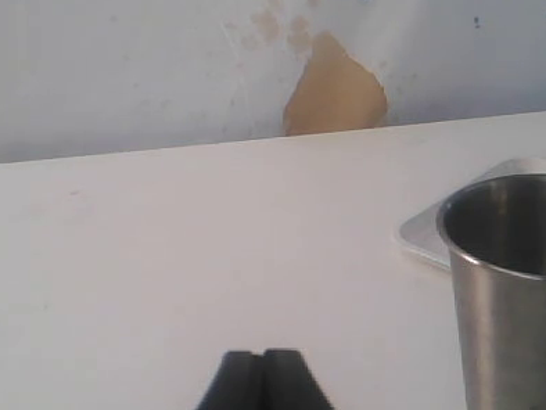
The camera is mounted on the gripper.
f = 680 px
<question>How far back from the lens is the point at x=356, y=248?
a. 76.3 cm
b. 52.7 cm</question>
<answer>b.</answer>
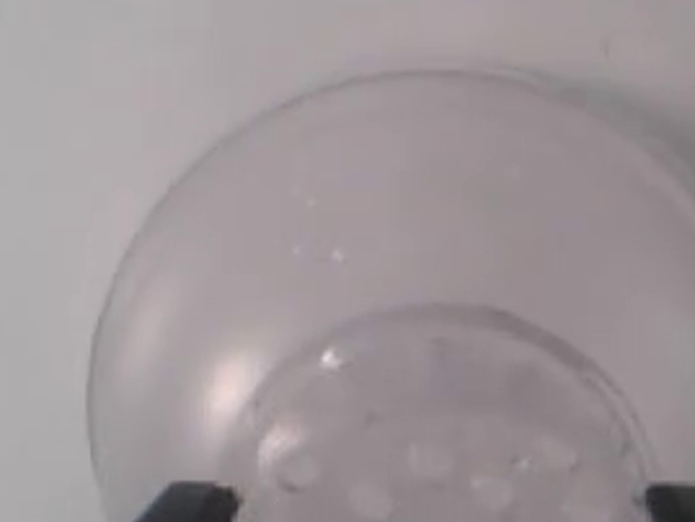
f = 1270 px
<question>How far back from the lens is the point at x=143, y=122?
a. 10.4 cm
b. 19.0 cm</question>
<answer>b.</answer>
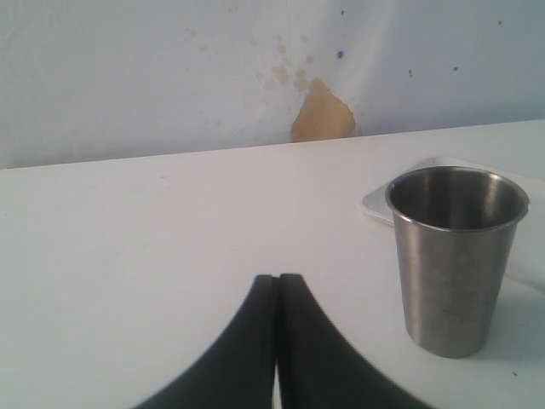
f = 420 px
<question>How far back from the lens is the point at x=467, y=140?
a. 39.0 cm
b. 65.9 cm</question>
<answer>b.</answer>
